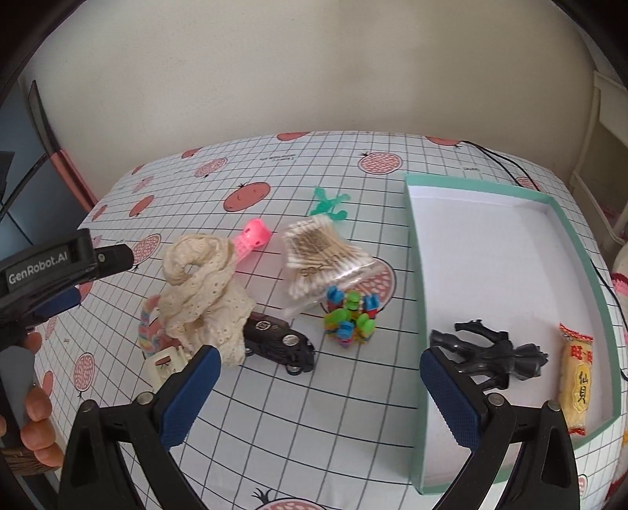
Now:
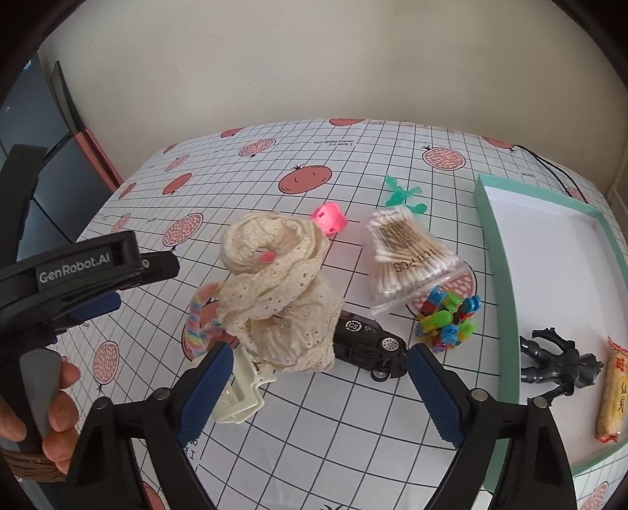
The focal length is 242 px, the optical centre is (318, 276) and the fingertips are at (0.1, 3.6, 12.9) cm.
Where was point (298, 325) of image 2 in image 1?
[212, 325]
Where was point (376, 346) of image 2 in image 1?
[281, 343]
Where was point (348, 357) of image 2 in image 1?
[263, 353]
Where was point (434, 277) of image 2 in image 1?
[345, 278]
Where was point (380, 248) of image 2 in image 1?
[291, 256]
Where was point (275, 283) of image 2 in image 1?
[193, 292]
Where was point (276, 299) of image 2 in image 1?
[195, 305]
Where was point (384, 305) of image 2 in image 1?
[295, 306]
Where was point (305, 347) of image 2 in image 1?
[218, 343]
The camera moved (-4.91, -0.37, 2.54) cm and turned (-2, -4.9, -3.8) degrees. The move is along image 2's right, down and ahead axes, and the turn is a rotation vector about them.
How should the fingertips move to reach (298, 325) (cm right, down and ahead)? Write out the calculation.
Same point in image 1: (212, 325)
Lens distortion: too large to triangulate
Estimated depth ~ 13.1 cm
Right of the camera = (x - centre x) * depth / focal length = (298 - 318) * 13.1 / 242 = -1.1 cm
Down from the camera = (y - centre y) * depth / focal length = (325 - 276) * 13.1 / 242 = 2.7 cm
From the fingertips = (right, down, depth) - fingertips = (-1.1, 2.7, 13.1) - (0.1, 3.6, 12.9) = (-1.2, -0.9, 0.2) cm
Is that point where the fingertips would close? yes
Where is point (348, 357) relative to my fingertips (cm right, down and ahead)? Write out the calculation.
Same point in image 1: (263, 353)
Lens distortion: too large to triangulate
Estimated depth ~ 15.2 cm
Right of the camera ~ 2.0 cm
Down from the camera ~ 5.3 cm
From the fingertips = (right, down, depth) - fingertips = (2.0, 5.3, 15.2) - (0.1, 3.6, 12.9) = (1.9, 1.7, 2.3) cm
Is that point where the fingertips would close? no
